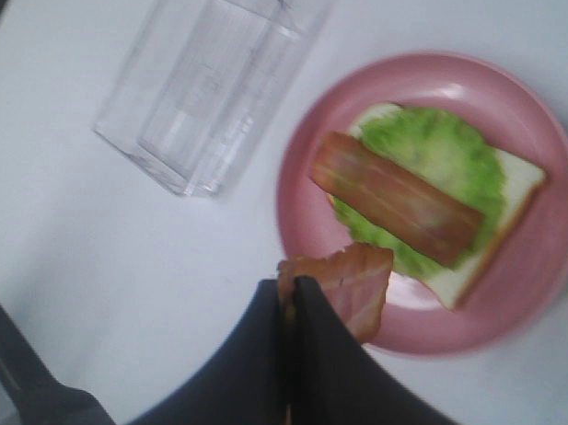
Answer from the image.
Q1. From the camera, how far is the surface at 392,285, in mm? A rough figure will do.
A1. 332 mm

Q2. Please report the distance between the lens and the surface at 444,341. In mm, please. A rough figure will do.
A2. 300 mm

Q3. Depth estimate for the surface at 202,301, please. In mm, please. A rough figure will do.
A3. 423 mm

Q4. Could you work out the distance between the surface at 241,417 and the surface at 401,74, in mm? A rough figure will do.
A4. 316 mm

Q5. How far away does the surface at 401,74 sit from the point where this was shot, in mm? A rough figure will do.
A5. 336 mm

